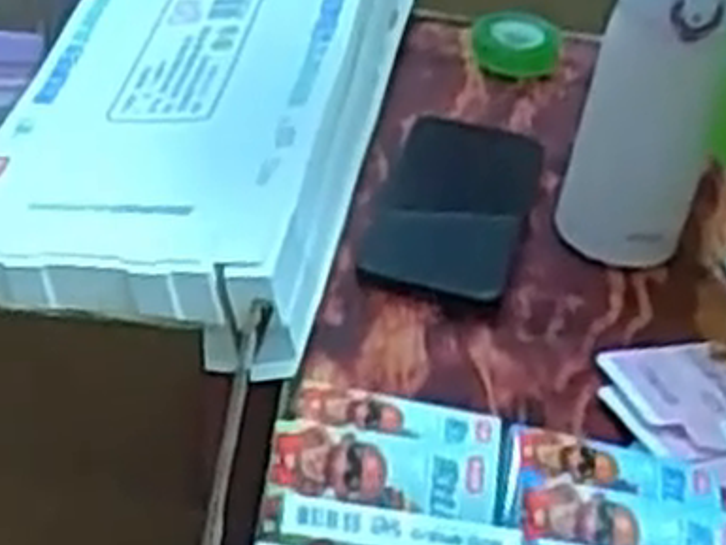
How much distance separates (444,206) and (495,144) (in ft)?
0.207

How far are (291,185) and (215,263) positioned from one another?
75 millimetres

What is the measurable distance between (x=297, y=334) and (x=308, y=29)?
239 mm

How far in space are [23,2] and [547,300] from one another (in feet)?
1.608

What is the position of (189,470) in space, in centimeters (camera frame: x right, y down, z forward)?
(-9.1, 10.4, 79.1)

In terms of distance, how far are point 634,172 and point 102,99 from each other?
0.296m

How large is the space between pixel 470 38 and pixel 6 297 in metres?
0.399

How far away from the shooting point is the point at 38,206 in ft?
2.535

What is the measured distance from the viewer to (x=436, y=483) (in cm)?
62.8

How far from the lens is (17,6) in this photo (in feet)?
3.558

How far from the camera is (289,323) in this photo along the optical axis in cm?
72.2

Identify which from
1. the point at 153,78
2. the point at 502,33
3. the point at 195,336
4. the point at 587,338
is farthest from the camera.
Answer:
the point at 502,33

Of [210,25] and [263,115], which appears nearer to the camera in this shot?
[263,115]

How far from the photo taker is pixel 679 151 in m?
0.799

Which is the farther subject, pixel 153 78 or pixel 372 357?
pixel 153 78

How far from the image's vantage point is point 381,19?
0.952 m

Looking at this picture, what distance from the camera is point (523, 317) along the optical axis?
792 mm

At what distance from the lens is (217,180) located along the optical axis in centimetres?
76.9

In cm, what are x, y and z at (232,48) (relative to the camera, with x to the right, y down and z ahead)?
(-7.7, -13.3, 89.3)

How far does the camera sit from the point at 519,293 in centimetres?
80.3

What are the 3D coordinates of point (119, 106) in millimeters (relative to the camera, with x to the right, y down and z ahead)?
(-137, -94, 848)

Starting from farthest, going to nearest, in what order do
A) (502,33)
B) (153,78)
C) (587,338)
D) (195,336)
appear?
(502,33)
(153,78)
(587,338)
(195,336)

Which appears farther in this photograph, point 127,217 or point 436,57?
point 436,57
